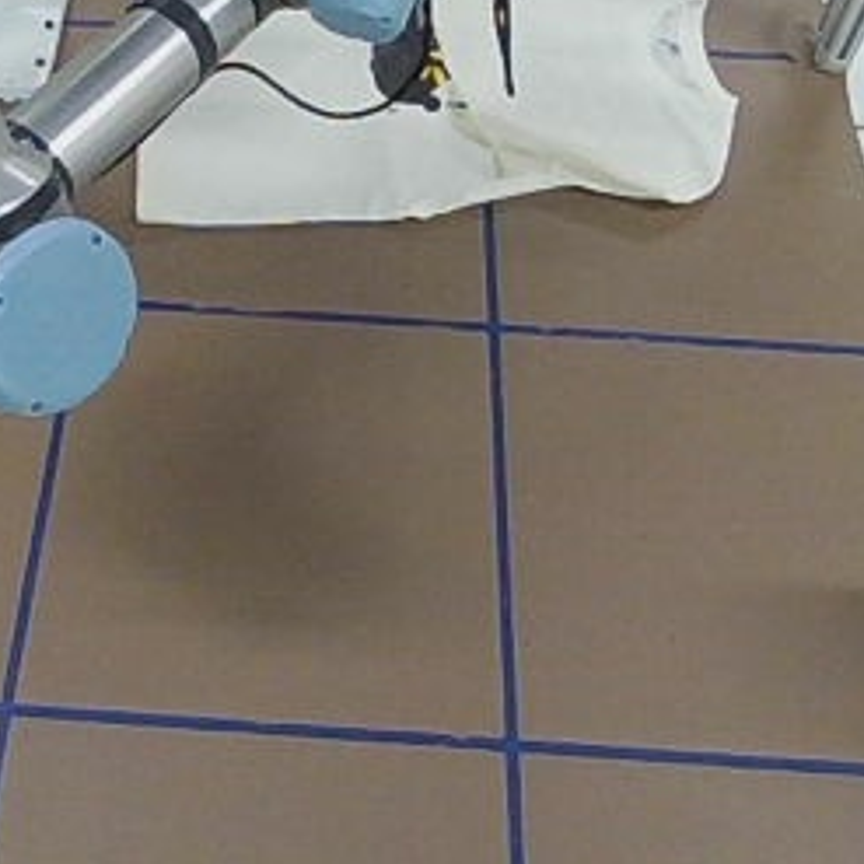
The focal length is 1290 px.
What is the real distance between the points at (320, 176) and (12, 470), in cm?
45.1
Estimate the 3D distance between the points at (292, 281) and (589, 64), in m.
0.457
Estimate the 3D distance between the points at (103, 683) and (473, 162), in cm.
66.5
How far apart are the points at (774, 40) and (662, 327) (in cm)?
44.6
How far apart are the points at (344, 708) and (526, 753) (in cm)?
14.4
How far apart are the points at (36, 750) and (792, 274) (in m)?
0.845
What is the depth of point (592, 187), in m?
1.326
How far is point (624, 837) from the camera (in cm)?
96.8
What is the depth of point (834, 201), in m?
1.332
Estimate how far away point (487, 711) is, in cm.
102.3
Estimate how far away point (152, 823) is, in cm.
97.3
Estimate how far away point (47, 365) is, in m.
0.734
